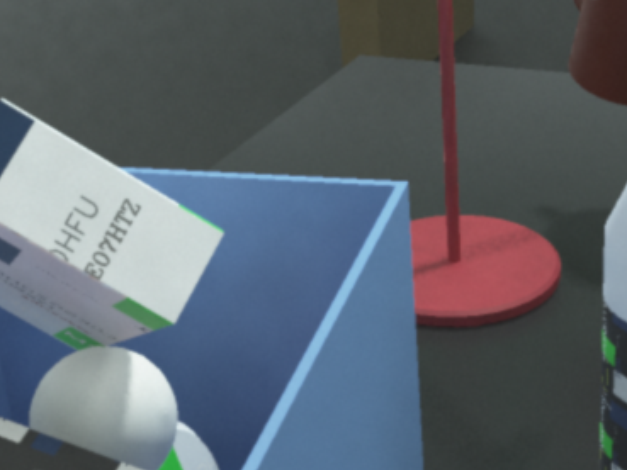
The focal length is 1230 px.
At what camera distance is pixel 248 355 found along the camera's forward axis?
2.217 ft

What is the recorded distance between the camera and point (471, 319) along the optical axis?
0.889m

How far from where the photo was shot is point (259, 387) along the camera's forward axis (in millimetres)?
684

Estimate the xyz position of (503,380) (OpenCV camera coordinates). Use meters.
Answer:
(0.126, 0.097, 0.832)

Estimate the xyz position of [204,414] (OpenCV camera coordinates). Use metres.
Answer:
(-0.062, 0.103, 0.705)

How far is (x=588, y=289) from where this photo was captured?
92.9cm

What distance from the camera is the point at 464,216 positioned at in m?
1.020

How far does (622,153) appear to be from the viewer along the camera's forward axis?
113.6cm

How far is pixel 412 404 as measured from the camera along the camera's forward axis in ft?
2.114

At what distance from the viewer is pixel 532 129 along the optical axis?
47.30 inches

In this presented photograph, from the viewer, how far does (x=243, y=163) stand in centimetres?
118.7
